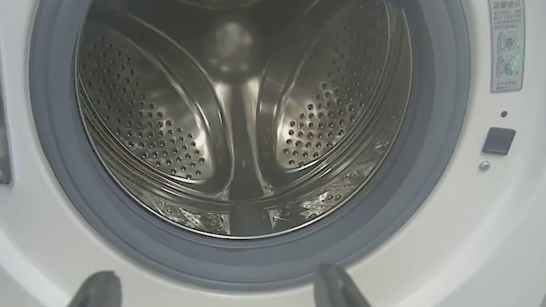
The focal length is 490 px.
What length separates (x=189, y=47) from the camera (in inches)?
27.77

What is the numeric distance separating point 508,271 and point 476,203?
71 millimetres

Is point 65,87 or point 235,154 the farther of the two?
point 235,154

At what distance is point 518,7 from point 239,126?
42.6 cm

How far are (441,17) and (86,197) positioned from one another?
301 millimetres

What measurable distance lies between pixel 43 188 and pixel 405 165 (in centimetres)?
29.8

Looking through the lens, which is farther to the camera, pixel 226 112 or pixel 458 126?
pixel 226 112

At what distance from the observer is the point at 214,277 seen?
435 mm

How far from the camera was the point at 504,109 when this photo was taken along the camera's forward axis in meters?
0.414

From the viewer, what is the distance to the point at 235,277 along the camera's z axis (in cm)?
43.8

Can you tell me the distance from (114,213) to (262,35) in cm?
37.7

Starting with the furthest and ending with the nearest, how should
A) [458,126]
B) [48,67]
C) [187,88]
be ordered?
[187,88] → [458,126] → [48,67]

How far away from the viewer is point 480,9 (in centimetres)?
38.5

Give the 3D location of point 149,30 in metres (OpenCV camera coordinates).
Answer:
(-0.168, -0.165, 0.689)

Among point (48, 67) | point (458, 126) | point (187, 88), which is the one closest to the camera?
point (48, 67)

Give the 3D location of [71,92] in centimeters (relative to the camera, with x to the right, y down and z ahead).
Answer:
(-14.9, -4.5, 36.6)

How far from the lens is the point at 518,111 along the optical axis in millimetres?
416

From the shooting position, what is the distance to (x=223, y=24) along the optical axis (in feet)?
2.297

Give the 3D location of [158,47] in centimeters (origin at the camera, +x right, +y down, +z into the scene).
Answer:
(-15.8, -14.4, 69.7)

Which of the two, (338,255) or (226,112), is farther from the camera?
(226,112)

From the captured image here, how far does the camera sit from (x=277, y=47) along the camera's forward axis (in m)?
0.700

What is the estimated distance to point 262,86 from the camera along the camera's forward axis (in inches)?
28.39

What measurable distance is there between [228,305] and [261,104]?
0.353m
